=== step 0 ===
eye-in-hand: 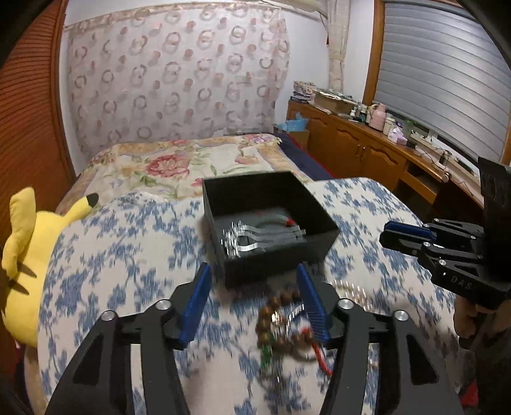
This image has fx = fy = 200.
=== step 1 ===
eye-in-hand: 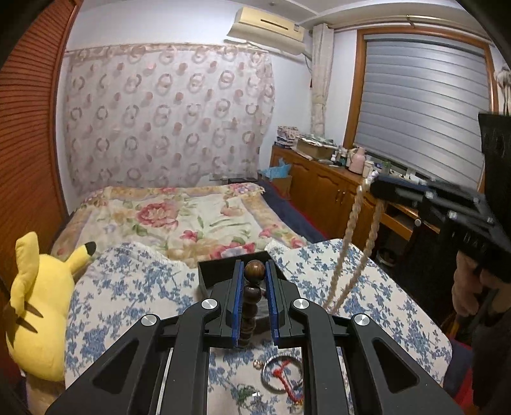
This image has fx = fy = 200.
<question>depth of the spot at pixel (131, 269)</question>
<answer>roughly 54.5 cm</answer>
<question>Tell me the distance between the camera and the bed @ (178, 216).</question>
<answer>roughly 106.0 cm</answer>
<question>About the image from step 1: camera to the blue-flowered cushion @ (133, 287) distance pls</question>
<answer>roughly 28.8 cm</answer>
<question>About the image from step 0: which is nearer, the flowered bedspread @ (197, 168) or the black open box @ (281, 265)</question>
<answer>the black open box</answer>
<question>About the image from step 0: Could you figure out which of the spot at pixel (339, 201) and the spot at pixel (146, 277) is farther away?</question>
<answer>the spot at pixel (339, 201)</answer>
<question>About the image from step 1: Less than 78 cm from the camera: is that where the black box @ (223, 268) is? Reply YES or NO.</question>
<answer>YES</answer>
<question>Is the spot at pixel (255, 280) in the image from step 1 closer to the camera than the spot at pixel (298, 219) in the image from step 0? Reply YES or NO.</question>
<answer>YES</answer>
